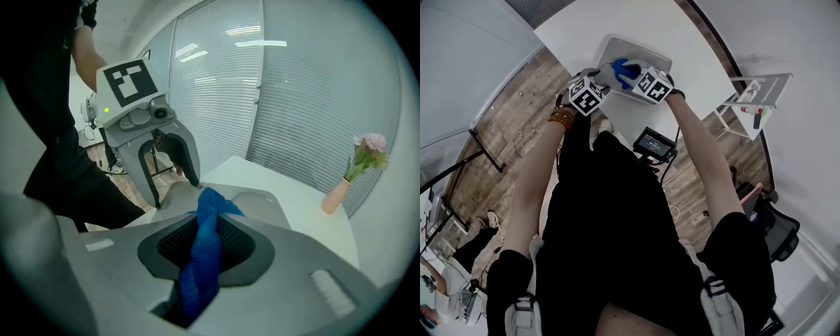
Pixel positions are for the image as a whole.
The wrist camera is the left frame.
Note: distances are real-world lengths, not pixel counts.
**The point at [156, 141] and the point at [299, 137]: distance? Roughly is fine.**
750 millimeters

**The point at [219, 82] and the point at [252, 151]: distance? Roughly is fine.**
608 millimeters

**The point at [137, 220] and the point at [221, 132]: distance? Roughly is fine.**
807 millimeters

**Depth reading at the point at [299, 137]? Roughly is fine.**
487 millimeters

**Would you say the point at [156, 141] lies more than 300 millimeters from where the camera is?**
No

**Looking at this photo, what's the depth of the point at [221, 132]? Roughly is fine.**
820 millimeters

